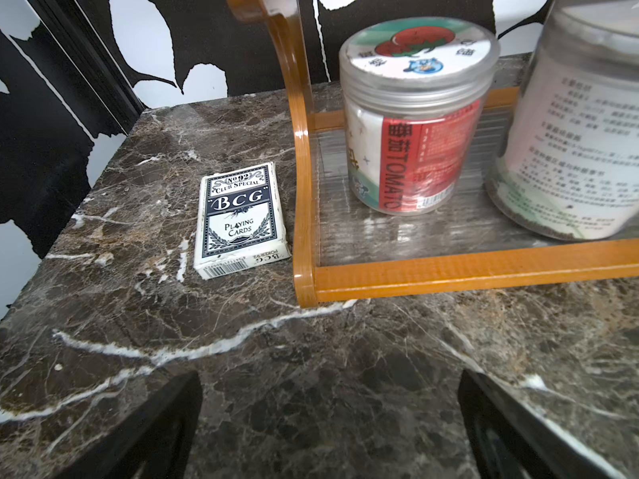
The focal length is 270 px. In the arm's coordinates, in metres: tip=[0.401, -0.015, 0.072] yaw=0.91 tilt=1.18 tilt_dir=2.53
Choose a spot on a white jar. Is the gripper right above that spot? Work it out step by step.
White jar: pixel (415, 65)
Going straight down, the gripper lands at: (342, 413)
Error right in the picture ~ 0.048 m
Error up in the picture ~ 0.119 m
Picture right, in the arm's axes = (cos(yaw), sin(yaw)) = (cos(0.91), sin(0.91)) = (0.614, 0.790)
Picture up, in the arm's axes = (-sin(yaw), cos(yaw)) = (-0.790, 0.614)
Move = error right * picture right + error up * picture up = 0.048 * (0.614, 0.790) + 0.119 * (-0.790, 0.614) = (-0.065, 0.111) m
Target = tip + move = (0.401, -0.015) + (-0.065, 0.111) = (0.336, 0.096) m
Distance to move = sqrt((-0.065)**2 + 0.111**2) = 0.129 m
Lined up (within 0.02 m)? 0.129 >= 0.02, so no
